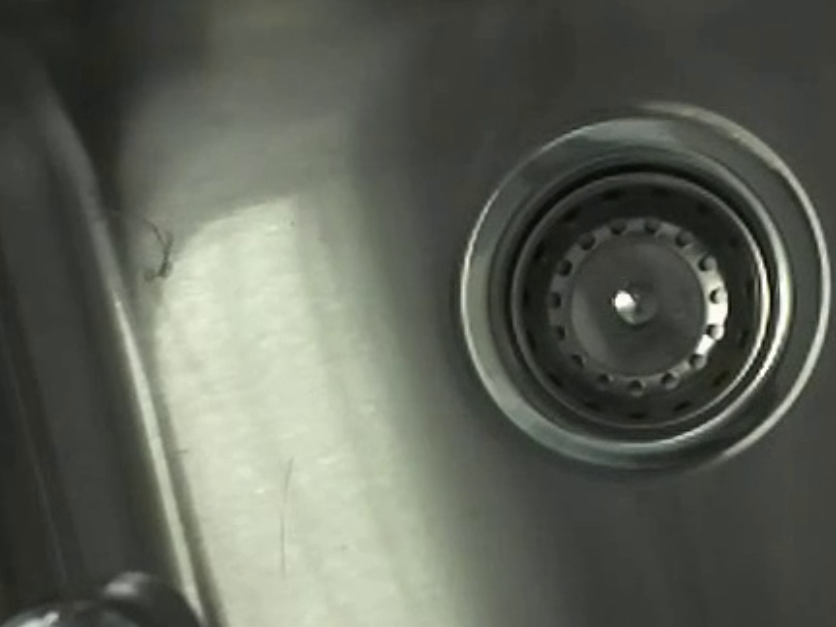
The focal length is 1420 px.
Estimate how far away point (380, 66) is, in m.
0.449
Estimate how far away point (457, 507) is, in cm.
46.2
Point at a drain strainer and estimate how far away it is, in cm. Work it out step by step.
Position in the image: (643, 252)
Edges: (465, 288), (825, 288)
Span in pixels = 825 − 465 = 360 px
Physical span ≈ 11.4 cm
Depth = focal length × physical span / span in pixels = 1420 × 11.4 / 360 = 45.0 cm
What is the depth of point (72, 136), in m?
0.438
